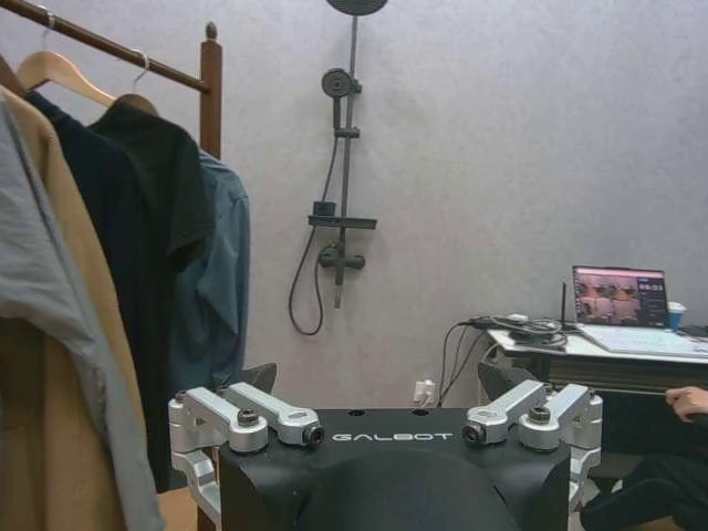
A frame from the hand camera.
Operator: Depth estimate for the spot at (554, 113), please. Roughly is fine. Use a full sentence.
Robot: The depth of the spot at (554, 113) is 178cm.
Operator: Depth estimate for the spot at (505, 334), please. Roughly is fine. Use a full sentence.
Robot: The depth of the spot at (505, 334) is 151cm.
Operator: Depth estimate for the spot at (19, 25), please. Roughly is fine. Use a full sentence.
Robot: The depth of the spot at (19, 25) is 185cm.
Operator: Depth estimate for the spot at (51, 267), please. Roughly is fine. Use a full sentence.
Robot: The depth of the spot at (51, 267) is 48cm.
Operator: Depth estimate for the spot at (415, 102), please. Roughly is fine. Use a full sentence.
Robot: The depth of the spot at (415, 102) is 180cm.
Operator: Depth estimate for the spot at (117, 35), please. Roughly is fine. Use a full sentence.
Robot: The depth of the spot at (117, 35) is 183cm.
